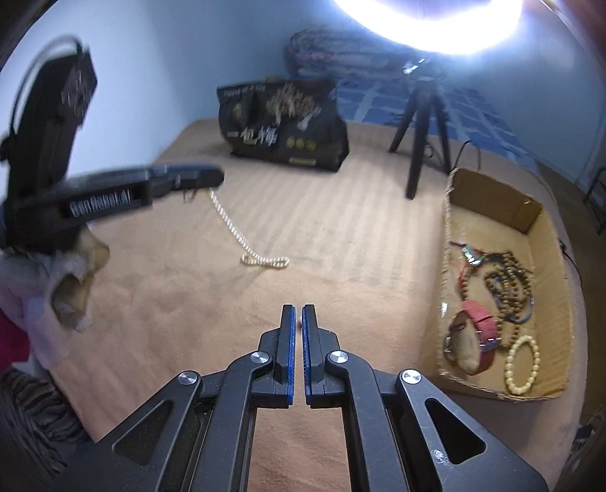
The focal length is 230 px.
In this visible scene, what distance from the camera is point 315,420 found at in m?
0.161

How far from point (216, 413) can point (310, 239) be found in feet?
0.784

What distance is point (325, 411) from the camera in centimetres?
16.5

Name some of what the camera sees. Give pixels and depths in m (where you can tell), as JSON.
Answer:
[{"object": "cardboard box", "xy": [492, 189], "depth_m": 0.226}, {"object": "beige blanket", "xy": [341, 235], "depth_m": 0.276}, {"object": "pearl necklace", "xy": [242, 242]}]

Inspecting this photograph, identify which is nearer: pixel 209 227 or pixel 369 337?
pixel 369 337

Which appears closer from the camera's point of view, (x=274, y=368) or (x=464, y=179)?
(x=274, y=368)

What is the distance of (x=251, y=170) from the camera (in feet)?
1.274

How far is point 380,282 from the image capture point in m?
0.232

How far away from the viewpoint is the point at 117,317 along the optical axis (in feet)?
0.803

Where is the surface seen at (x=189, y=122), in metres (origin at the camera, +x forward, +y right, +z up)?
(0.570, -0.328, 0.390)

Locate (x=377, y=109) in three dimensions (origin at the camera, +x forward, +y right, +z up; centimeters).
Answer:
(54.6, 22.7, 40.5)

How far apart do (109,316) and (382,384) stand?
356mm

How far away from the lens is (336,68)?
31.44 inches

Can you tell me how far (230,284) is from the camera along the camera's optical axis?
255mm

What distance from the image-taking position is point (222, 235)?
30.2cm

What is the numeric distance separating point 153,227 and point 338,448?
39.8 cm

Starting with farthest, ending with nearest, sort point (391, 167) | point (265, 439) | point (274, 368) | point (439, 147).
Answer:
point (439, 147) > point (391, 167) > point (265, 439) > point (274, 368)

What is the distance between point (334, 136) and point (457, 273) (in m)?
0.248
